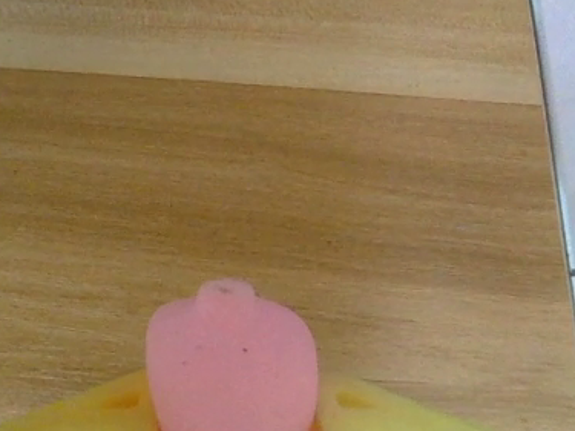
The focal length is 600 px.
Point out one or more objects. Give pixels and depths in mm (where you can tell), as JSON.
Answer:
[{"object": "pink toy", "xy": [232, 367], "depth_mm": 78}, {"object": "shelf", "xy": [128, 152]}]

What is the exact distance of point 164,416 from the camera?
0.073 m

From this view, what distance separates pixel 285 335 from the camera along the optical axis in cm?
8.3

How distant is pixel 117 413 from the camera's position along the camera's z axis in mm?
75

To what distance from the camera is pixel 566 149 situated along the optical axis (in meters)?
0.323

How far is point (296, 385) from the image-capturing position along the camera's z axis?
78mm

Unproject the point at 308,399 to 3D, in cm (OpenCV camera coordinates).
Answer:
(0.3, 2.3, 7.7)

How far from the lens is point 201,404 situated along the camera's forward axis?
2.92 inches

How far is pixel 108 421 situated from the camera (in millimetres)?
73

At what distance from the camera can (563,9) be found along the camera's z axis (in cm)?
35.2
